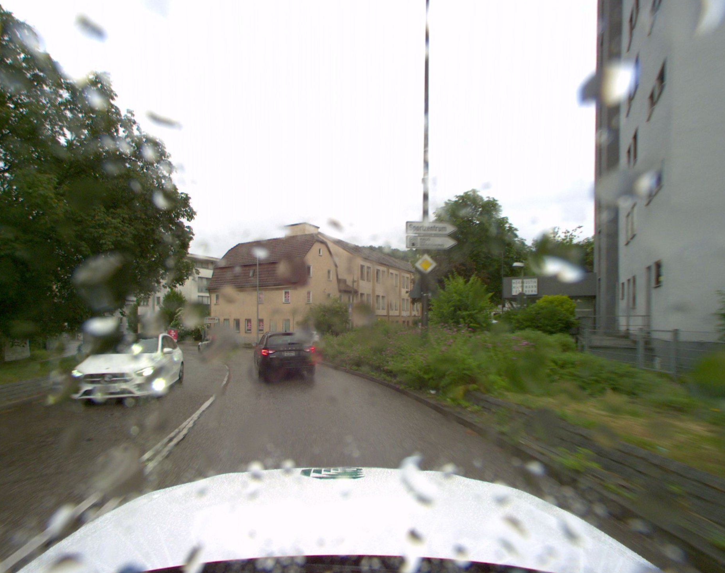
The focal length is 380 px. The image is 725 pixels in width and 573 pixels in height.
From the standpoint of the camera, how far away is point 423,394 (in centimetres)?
750

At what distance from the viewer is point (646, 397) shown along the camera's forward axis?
5.65m

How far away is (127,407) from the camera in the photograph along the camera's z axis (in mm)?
7721

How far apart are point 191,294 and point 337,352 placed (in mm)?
47169

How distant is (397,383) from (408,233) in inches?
159

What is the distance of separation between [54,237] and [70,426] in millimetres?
7276

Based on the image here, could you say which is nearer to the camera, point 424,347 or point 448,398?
point 448,398

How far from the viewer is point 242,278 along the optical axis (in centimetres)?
4268

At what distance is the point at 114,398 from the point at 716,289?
14.5 m

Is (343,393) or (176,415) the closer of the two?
(176,415)

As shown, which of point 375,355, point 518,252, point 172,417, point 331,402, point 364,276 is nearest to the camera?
point 172,417

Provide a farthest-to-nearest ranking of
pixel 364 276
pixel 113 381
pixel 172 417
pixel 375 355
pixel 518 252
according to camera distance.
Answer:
pixel 364 276
pixel 518 252
pixel 375 355
pixel 113 381
pixel 172 417

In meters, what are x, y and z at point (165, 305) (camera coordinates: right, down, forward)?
(-29.04, 2.68, 53.37)

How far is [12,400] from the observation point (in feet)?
23.8

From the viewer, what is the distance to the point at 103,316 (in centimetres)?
2182

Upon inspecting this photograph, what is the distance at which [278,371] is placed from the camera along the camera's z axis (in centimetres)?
1050

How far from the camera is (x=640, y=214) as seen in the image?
15.0 metres

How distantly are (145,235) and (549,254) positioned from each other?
171ft

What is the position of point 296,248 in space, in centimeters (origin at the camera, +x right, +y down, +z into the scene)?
(-733, -399, 4150)

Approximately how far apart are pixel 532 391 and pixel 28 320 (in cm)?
1427

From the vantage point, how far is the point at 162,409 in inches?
274

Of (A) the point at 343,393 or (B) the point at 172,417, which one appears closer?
(B) the point at 172,417

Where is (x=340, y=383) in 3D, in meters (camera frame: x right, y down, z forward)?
(-0.62, 2.50, 9.80)
